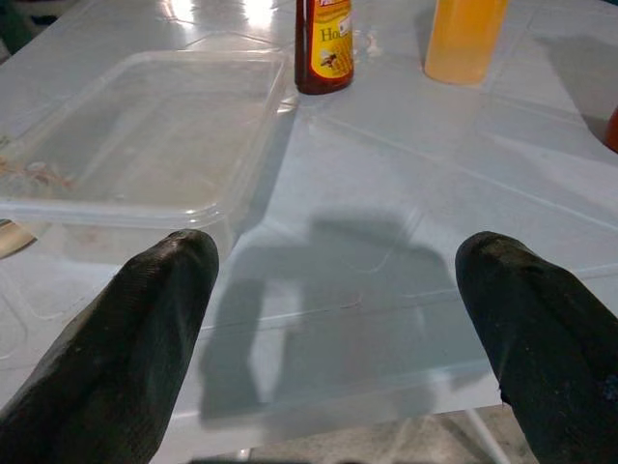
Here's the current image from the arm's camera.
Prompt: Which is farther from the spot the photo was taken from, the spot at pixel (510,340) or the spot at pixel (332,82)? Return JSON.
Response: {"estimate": "spot at pixel (332,82)"}

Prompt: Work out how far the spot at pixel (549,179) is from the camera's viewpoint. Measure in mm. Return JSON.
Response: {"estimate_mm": 240}

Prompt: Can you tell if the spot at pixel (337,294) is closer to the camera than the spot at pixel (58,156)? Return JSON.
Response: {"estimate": true}

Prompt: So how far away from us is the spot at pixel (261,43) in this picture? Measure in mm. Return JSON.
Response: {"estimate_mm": 457}

